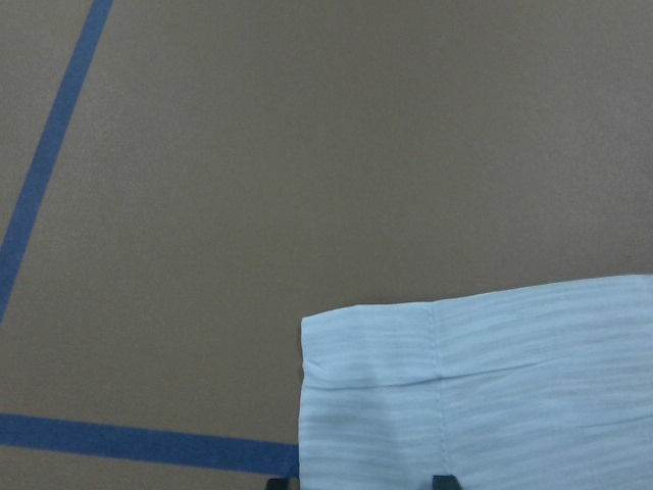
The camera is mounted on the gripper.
(1) Estimate the camera's range to the point near x=480, y=399. Use inches.
Solution: About 6.4 inches
(2) Can you estimate how far the brown table near x=307, y=153 is from the spot at x=313, y=18, in inches?
Solution: About 3.0 inches
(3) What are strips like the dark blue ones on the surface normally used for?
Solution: They are normally used to mark out an area.
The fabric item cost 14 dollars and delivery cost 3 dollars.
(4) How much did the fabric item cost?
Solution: 14 dollars
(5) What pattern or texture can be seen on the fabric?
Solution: It has faint, thin ridges or stripes running across it.
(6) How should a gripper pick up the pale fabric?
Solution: Pinch it gently by an edge
